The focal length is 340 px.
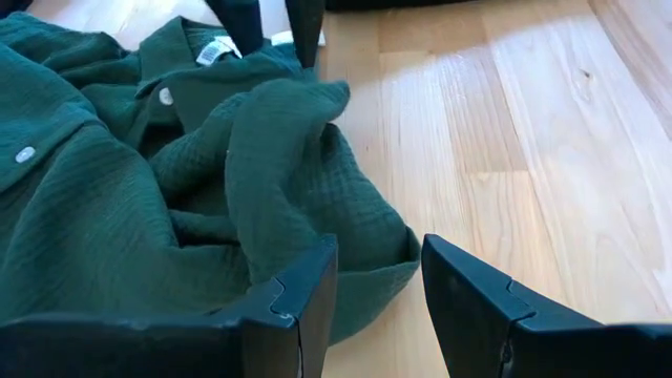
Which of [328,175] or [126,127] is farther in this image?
[126,127]

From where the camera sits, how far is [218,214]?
8.04 inches

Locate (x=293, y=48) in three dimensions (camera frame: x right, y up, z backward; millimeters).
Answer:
(-37, 118, -278)

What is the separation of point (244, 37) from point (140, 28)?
19.2 cm

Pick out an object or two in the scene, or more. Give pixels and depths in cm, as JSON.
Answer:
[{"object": "rounded hem", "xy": [366, 261], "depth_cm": 16.2}]

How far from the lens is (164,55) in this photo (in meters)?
0.304

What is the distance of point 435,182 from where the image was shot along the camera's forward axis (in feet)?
0.738

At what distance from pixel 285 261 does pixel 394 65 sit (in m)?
0.207

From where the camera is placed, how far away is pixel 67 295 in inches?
6.80

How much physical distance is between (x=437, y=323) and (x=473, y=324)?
0.021m

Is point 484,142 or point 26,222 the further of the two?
point 484,142

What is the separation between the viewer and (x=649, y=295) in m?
0.176

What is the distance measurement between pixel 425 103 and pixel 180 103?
18.0 cm

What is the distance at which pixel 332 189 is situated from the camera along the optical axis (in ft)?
0.561

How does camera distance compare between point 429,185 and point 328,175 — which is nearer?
point 328,175

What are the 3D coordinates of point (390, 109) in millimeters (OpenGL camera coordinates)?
(39, 63, -262)

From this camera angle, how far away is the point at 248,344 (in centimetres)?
3.8

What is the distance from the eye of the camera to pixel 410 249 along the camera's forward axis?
169mm
